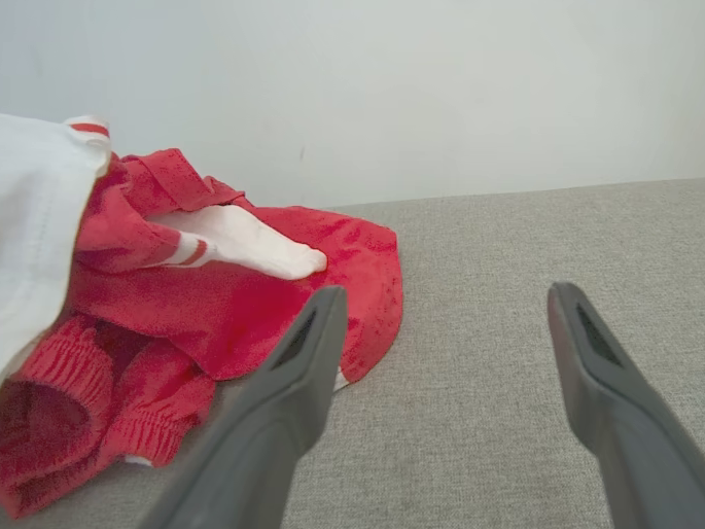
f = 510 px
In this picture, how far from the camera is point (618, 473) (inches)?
2.6 inches
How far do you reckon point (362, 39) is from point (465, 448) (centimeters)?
46.8 centimeters
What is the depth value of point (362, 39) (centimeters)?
54.6 centimeters
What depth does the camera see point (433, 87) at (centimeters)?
55.9 centimeters
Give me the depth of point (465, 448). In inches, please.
8.1 inches
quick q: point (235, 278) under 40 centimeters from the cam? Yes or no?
Yes
